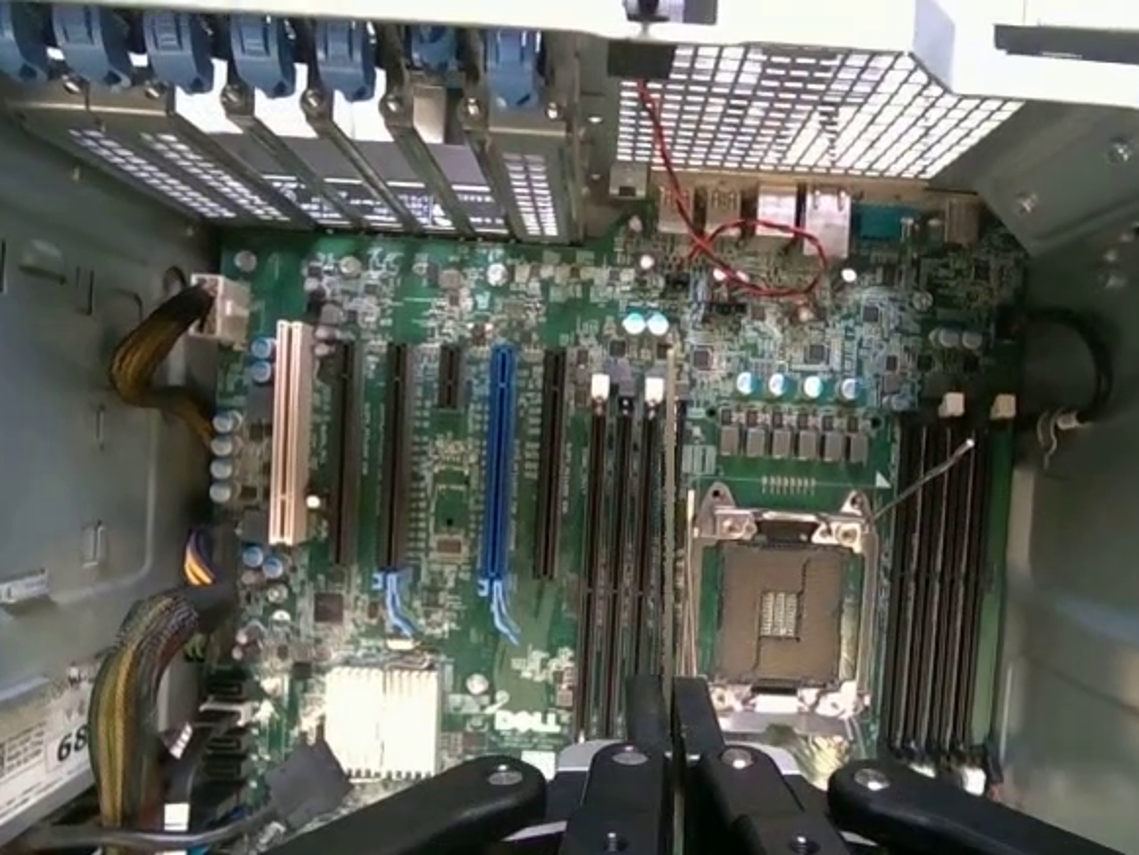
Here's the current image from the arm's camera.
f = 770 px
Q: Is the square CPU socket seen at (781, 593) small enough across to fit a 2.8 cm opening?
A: No.
